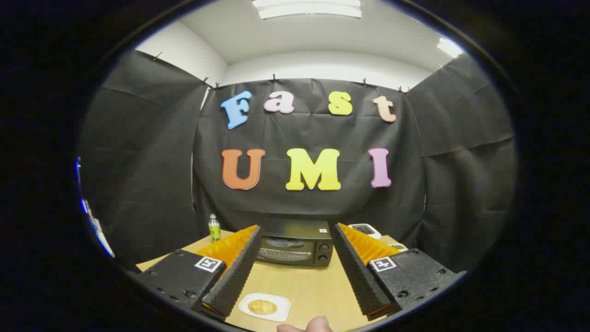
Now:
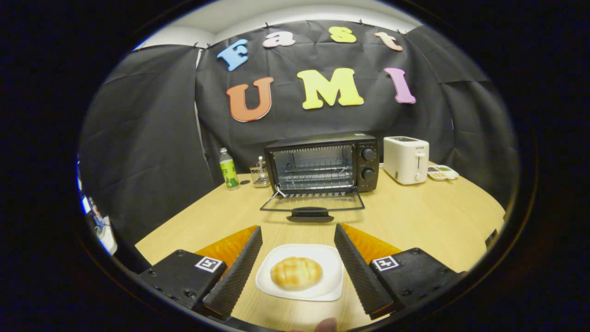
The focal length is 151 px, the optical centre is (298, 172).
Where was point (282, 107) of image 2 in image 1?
[268, 183]
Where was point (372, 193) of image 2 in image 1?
[325, 268]
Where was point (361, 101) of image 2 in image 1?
[338, 186]
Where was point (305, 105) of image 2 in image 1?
[288, 186]
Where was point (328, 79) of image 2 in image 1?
[313, 161]
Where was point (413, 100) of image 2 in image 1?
[388, 183]
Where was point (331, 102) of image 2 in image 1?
[311, 186]
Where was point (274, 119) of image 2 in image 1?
[259, 192]
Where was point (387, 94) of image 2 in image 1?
[365, 178]
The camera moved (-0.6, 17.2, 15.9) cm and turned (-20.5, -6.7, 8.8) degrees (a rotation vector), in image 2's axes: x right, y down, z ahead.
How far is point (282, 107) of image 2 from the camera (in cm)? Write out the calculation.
In image 1: (268, 183)
Lens distortion: too large to triangulate
Depth by eye ~ 74.9 cm
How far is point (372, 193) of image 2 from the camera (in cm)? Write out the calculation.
In image 1: (325, 268)
Lens distortion: too large to triangulate
Depth by eye ~ 41.3 cm
